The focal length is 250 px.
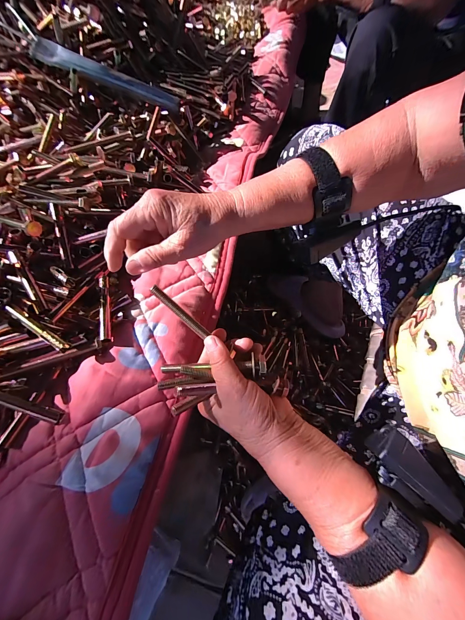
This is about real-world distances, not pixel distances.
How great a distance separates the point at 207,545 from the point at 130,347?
534mm

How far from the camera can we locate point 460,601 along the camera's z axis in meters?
0.16

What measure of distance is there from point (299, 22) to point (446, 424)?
3.277 feet

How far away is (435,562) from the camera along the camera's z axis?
17.4cm

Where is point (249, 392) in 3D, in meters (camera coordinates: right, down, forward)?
(0.014, 0.072, 0.220)

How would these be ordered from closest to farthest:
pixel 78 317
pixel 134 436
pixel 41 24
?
pixel 134 436
pixel 78 317
pixel 41 24

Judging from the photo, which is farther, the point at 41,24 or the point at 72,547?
the point at 41,24

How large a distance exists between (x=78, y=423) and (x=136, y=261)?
0.17 meters

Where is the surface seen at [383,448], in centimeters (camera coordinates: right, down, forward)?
(12.7, 11.7, 21.7)

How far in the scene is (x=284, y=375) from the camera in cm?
52.8

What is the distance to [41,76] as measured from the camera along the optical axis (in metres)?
0.39

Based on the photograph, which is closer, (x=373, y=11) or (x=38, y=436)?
(x=38, y=436)

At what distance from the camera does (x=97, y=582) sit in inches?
7.34

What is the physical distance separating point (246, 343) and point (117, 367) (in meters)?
0.14

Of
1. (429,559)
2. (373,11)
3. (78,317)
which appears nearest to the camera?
(429,559)

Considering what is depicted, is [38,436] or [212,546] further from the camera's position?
[212,546]

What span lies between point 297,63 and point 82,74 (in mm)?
751

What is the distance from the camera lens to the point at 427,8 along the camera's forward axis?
0.48 metres

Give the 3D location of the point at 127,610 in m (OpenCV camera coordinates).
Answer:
(-0.079, 0.224, 0.188)

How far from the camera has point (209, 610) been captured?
512 millimetres

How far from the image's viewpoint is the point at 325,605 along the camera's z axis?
0.633 ft

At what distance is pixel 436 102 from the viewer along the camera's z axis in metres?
0.20

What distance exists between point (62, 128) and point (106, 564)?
0.55m
